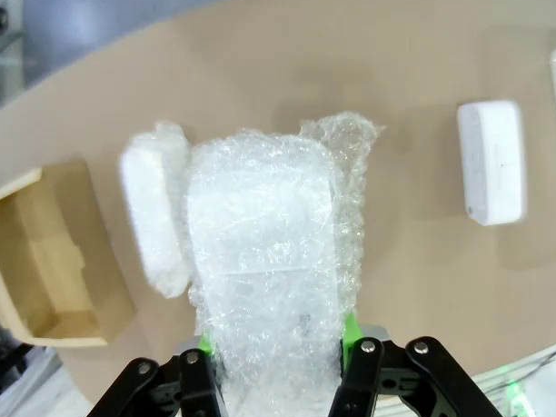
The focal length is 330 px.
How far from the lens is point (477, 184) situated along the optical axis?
0.321 m

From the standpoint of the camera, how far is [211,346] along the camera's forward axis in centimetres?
10.8

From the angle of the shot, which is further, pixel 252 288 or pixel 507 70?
pixel 507 70

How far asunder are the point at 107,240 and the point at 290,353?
40.3cm

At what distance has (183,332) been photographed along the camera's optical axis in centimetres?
45.0

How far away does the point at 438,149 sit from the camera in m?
0.359

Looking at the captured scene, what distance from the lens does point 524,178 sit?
351 mm

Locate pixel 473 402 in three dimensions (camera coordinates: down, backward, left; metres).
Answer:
(0.055, -0.070, -0.056)

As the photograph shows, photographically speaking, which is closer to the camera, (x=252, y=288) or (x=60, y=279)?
(x=252, y=288)

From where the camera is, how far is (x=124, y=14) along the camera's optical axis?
1.204 metres

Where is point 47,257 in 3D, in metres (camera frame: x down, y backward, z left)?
(0.079, -0.450, 0.381)

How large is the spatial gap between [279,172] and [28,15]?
6.958 feet

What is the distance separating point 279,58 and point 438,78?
0.190 metres

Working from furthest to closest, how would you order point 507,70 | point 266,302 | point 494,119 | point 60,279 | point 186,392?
point 60,279
point 507,70
point 494,119
point 266,302
point 186,392

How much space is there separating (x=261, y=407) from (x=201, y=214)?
8.2 cm

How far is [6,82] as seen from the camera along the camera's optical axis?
52.39 inches

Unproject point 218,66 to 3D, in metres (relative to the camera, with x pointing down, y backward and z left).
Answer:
(-0.169, -0.364, 0.070)

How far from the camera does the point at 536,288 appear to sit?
380 mm

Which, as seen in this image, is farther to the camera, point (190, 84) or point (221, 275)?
point (190, 84)

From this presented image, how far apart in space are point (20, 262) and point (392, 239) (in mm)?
567

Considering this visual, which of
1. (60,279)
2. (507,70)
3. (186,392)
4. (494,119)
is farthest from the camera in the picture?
(60,279)

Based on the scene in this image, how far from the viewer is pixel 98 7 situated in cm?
120.7

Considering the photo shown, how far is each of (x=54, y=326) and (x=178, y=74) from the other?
0.440 m
